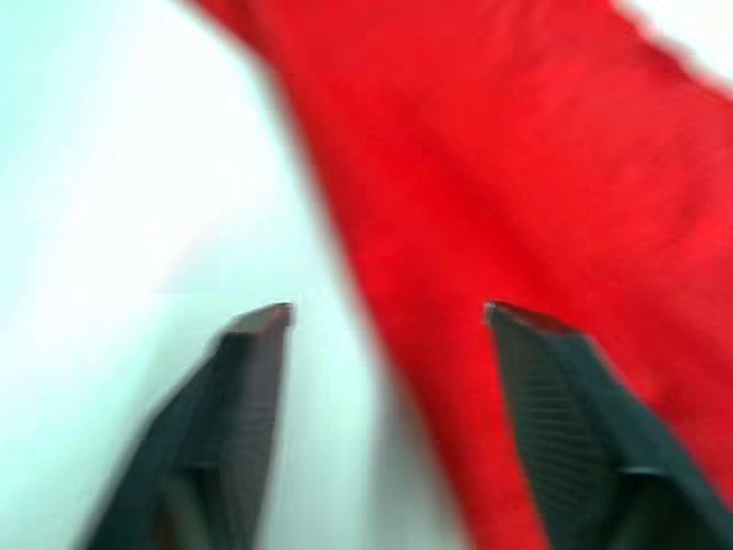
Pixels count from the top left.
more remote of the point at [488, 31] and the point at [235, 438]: point at [488, 31]
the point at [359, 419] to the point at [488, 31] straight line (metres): 0.230
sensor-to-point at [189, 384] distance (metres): 0.069
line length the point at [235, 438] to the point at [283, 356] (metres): 0.030
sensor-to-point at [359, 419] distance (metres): 0.123
